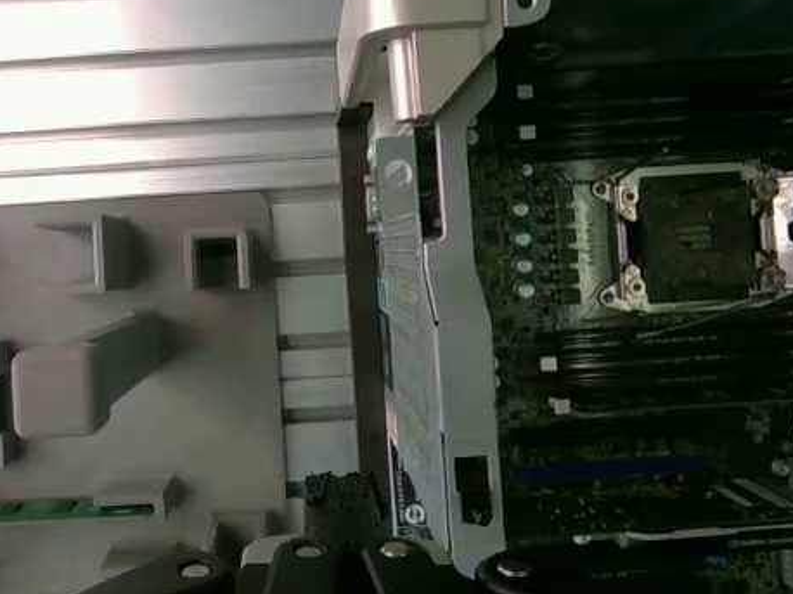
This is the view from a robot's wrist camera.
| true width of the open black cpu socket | 2.3 inches. |
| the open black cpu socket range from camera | 13.8 inches. |
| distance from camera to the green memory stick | 13.9 inches. |
